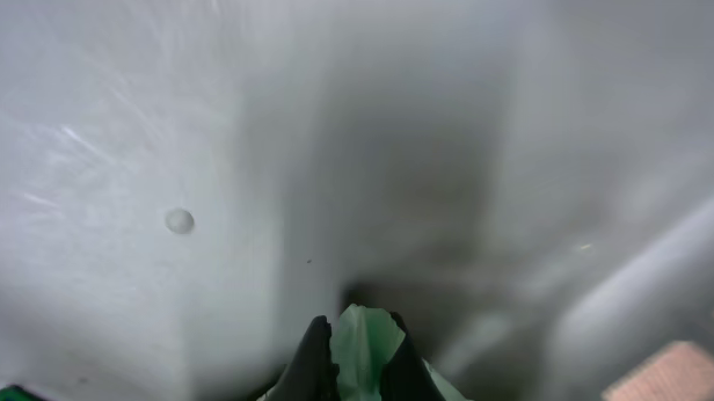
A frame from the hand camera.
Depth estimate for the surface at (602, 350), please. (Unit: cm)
Somewhere near 10.9 cm.
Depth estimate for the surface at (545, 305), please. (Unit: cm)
Somewhere near 11.0 cm.
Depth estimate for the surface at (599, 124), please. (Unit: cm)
Somewhere near 9.2 cm.
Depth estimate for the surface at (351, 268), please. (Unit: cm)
Somewhere near 10.0 cm.
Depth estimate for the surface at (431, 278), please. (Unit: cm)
Somewhere near 10.4 cm.
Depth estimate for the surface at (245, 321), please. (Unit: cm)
Somewhere near 10.3 cm.
